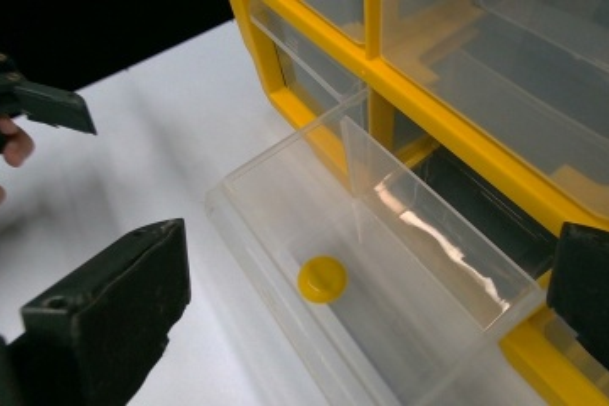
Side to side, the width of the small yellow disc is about 1 inch.
